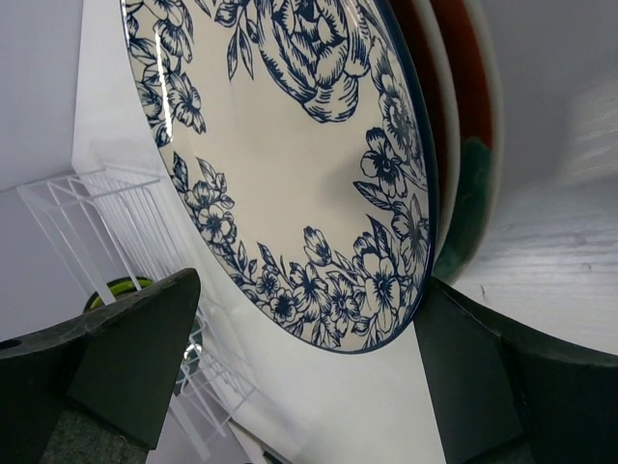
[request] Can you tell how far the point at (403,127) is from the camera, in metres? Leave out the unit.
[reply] 0.130
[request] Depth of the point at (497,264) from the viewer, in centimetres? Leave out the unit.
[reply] 16.9
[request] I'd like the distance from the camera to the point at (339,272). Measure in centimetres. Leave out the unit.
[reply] 19.4
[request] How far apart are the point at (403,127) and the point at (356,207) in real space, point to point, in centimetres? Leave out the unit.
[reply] 4.9
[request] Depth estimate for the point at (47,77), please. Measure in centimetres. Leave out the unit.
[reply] 44.8
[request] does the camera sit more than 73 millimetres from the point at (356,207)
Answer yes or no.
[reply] yes
